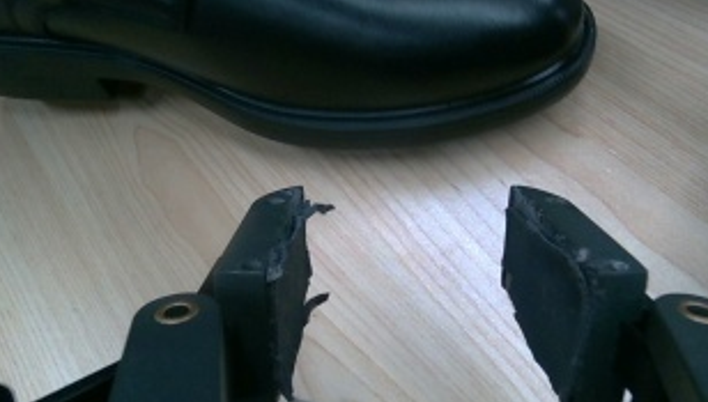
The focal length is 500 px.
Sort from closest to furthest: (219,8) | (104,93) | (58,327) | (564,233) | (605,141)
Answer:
1. (564,233)
2. (219,8)
3. (605,141)
4. (58,327)
5. (104,93)

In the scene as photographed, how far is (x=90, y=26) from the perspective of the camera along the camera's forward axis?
0.18 metres

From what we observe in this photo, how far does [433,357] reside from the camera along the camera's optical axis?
0.545ft

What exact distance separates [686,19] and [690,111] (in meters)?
0.04

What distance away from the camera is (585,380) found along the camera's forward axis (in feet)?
0.25

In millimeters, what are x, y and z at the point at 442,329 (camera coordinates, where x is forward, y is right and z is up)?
(169, 30, -44)

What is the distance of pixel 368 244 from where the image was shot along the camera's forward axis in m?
0.19

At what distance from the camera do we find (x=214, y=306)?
0.233ft

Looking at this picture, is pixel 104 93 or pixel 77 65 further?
pixel 104 93

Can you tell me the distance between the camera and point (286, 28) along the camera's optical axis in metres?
0.15

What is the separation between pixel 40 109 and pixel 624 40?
0.917 feet

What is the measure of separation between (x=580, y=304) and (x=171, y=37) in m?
0.15

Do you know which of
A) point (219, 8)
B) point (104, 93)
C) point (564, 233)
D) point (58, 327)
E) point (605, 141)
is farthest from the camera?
point (104, 93)

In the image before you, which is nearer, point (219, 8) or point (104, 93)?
point (219, 8)

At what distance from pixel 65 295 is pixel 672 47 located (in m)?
0.27

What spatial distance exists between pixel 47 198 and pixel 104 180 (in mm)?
30

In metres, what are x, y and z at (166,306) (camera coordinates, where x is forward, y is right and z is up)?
(0.071, -0.026, -0.015)

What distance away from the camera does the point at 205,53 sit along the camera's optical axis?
0.555 ft

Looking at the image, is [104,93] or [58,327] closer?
[58,327]

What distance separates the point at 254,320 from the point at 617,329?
0.173ft

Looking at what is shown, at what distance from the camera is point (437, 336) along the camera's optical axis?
0.17m

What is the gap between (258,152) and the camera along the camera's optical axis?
0.22 m

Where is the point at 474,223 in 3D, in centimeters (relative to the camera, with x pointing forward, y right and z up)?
(18.2, 4.4, -0.8)
